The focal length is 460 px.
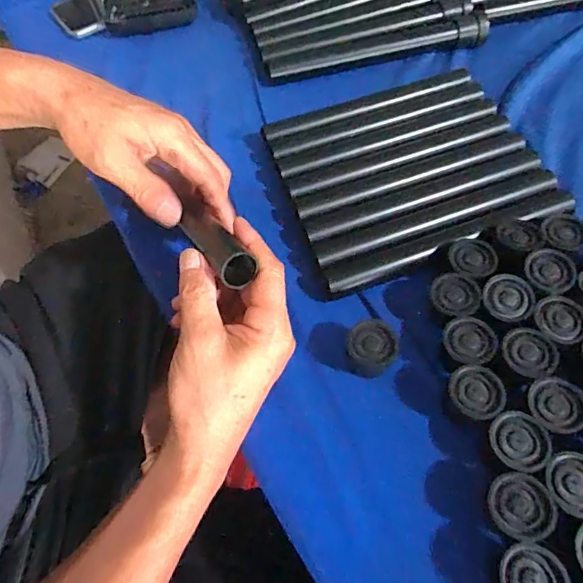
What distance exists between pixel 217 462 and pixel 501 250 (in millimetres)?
254

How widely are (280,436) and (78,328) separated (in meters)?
0.264

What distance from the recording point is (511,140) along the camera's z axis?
0.420m

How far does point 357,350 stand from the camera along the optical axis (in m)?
0.317

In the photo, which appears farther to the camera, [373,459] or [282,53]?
[282,53]

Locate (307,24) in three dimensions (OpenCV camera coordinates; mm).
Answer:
(18, -309, 527)

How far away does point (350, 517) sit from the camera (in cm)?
31.4

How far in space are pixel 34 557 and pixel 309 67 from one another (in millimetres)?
506

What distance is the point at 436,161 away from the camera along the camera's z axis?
414 mm

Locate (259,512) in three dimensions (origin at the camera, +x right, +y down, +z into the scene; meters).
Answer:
(-0.034, 0.233, 0.481)

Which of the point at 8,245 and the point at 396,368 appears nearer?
the point at 396,368

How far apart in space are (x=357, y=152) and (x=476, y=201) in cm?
11.6

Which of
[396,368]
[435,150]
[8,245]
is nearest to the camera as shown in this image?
[396,368]

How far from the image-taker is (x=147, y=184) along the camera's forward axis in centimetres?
31.6

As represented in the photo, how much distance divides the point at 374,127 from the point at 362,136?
0.054ft

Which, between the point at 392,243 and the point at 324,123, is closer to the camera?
the point at 392,243

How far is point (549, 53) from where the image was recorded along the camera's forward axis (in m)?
0.499

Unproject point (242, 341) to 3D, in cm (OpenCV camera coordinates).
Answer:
(-2.9, 3.0, 27.2)

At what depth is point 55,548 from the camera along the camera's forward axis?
330 millimetres

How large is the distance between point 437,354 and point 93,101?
301 millimetres

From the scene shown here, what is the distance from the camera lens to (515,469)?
0.882ft

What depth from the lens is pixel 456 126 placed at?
43.4 centimetres

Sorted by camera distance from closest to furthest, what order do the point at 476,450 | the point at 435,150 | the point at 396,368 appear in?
the point at 476,450 < the point at 396,368 < the point at 435,150
